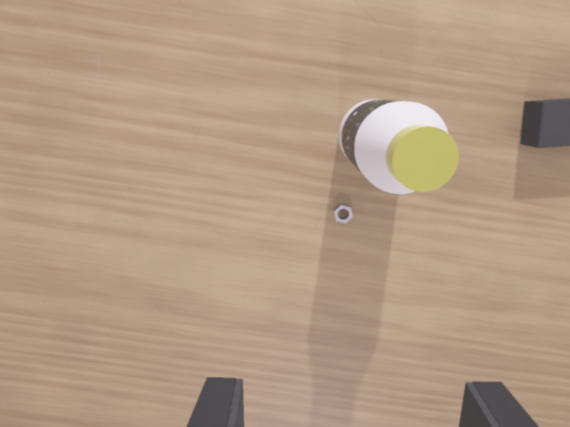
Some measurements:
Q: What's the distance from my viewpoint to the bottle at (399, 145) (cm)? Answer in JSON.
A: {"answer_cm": 18.5}
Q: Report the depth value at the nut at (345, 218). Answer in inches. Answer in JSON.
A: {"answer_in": 12.3}
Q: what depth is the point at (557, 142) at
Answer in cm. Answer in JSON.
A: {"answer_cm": 27.8}
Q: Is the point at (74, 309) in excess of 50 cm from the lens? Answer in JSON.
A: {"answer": false}
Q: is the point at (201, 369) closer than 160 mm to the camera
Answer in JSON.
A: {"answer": false}
